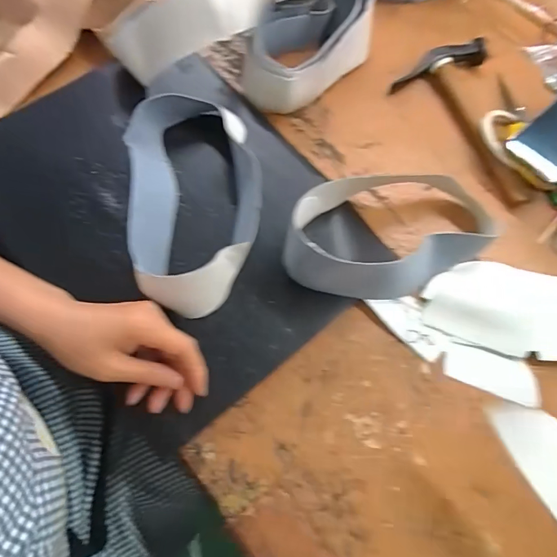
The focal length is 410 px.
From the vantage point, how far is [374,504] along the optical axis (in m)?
0.376

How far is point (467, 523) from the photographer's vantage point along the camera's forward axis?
0.376m

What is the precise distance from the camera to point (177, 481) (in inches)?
17.78

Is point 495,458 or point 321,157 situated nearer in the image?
point 495,458

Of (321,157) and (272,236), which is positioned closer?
(272,236)

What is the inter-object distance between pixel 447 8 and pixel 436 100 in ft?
0.590

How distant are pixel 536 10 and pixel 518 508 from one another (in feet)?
2.369

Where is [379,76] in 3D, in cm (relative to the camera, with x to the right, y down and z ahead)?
(13.6, -27.3, 54.8)

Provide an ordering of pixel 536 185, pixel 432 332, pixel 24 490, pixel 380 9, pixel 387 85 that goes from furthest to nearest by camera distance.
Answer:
1. pixel 380 9
2. pixel 387 85
3. pixel 536 185
4. pixel 432 332
5. pixel 24 490

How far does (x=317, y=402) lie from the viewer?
1.320 feet

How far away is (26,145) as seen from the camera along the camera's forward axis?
17.75 inches

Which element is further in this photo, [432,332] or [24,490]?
[432,332]

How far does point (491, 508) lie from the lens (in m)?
0.382

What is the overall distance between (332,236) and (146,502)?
13.95 inches

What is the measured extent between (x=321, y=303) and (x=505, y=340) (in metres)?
0.203

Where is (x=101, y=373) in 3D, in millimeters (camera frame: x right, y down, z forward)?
(-144, 77, 329)

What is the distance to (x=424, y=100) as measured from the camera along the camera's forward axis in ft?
1.780

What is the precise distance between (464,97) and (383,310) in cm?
34.5

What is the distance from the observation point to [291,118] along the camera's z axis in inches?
20.15

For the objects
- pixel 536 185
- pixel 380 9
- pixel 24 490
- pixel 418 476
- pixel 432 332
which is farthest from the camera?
pixel 380 9

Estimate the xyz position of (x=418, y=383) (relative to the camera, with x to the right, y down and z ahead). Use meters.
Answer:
(0.145, 0.108, 0.420)

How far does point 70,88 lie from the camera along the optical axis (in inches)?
18.98

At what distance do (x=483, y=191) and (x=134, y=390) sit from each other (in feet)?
1.506
